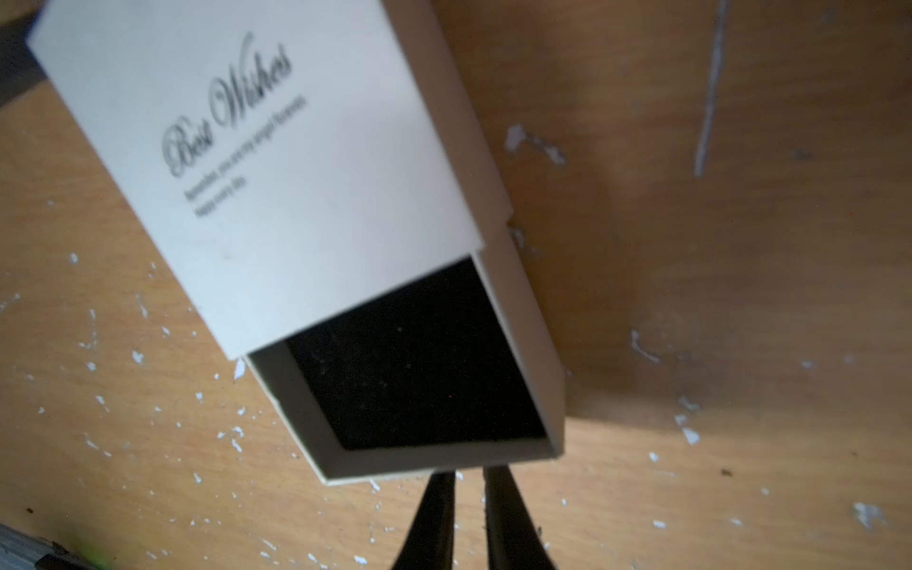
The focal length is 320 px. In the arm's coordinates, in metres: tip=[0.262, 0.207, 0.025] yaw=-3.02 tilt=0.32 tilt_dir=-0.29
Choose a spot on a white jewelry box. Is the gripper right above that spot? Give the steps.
White jewelry box: pixel (280, 125)
Going straight down, the gripper lands at: (477, 418)
Gap right in the image ≈ -0.031 m
Gap up in the image ≈ 0.085 m
Image right, in the arm's axes = (cos(yaw), sin(yaw)) = (cos(-3.02), sin(-3.02)) = (-0.993, -0.121)
Image up, in the arm's axes = (-sin(yaw), cos(yaw)) = (0.121, -0.993)
Move = gap right * image right + gap up * image up = -0.031 * (-0.993, -0.121) + 0.085 * (0.121, -0.993) = (0.041, -0.081) m
New position = tip + move = (0.262, 0.207) + (0.041, -0.081) = (0.303, 0.126) m
Length of the move = sqrt(0.041^2 + (-0.081)^2) = 0.091 m
Lined up (within 0.02 m)? 0.091 >= 0.02, so no
